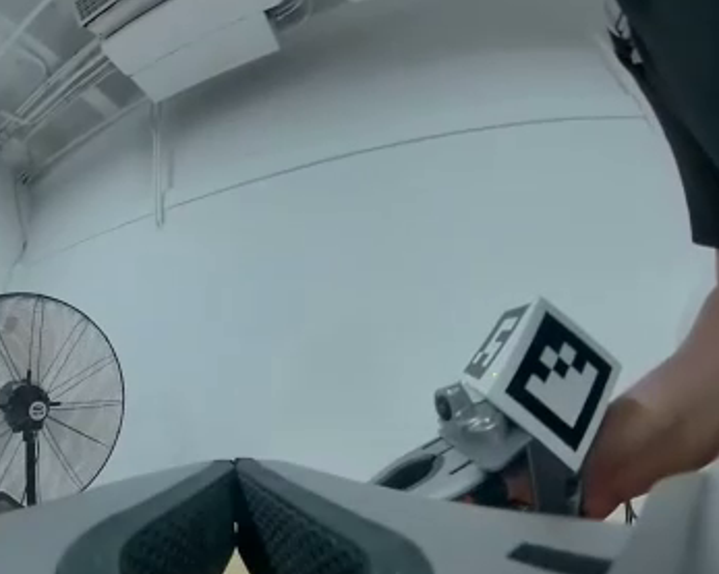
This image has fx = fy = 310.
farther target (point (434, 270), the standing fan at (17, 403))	point (434, 270)
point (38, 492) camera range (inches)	21.9
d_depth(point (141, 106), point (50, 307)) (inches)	43.5
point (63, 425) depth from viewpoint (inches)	26.5
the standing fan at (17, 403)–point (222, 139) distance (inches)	67.8
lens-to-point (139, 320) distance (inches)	55.4
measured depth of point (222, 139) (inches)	65.5
